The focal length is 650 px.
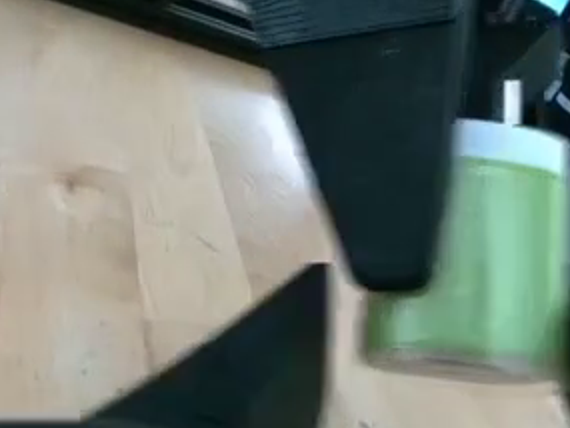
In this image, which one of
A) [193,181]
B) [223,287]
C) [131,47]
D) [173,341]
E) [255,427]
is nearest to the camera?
[255,427]

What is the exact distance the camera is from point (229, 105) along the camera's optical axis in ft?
1.364

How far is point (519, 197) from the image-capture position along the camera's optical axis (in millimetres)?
86

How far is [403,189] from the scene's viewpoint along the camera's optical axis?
0.083 metres

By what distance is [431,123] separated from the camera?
8.3 cm

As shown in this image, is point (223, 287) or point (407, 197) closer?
point (407, 197)

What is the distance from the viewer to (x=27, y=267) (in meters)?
0.234

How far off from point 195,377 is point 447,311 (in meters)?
0.034

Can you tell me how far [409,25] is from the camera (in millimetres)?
85

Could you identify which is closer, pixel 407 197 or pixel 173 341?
pixel 407 197

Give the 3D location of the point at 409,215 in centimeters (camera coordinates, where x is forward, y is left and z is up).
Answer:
(8.3, -1.6, 0.0)

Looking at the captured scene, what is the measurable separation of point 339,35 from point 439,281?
3.6 centimetres

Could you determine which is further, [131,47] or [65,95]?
[131,47]

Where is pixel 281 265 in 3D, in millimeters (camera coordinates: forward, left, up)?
(294, 1, -22)

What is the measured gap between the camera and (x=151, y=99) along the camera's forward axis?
0.378 meters

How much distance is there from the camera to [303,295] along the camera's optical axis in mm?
92

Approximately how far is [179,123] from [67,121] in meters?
0.064

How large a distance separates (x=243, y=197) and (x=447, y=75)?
251 millimetres

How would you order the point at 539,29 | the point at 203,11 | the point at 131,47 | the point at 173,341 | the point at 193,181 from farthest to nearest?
the point at 203,11
the point at 131,47
the point at 193,181
the point at 173,341
the point at 539,29

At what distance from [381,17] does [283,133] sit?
0.329 metres

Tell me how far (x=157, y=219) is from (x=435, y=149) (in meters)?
0.216

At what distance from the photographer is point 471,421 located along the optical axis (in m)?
0.256

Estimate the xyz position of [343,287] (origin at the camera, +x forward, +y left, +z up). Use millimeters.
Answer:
(299, -27, -33)
